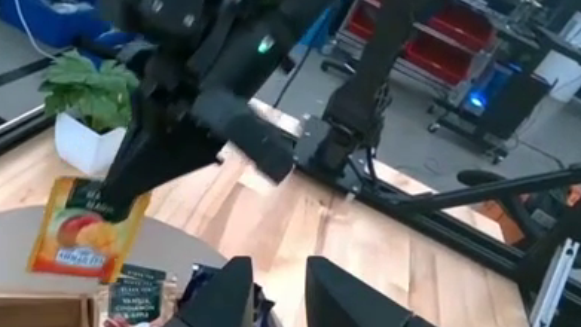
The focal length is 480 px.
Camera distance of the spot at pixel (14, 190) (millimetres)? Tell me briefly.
The depth of the spot at pixel (14, 190) is 491 mm.
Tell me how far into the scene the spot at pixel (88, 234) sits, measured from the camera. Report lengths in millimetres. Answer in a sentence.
The estimated depth of the spot at pixel (88, 234) from the camera is 298 mm.
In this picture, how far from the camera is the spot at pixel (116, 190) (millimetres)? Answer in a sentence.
The distance from the camera to the spot at pixel (116, 190) is 292 mm.
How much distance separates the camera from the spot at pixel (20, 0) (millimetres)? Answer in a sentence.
From the lens, the spot at pixel (20, 0) is about 2476 mm away.
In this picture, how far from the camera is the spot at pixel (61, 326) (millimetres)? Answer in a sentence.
The camera's distance to the spot at pixel (61, 326) comes out to 365 mm.
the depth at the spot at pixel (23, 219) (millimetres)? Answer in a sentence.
In camera coordinates, the spot at pixel (23, 219) has a depth of 464 mm.
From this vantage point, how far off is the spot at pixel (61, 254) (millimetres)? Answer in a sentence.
Along the camera's viewing axis, the spot at pixel (61, 254) is 295 mm out.
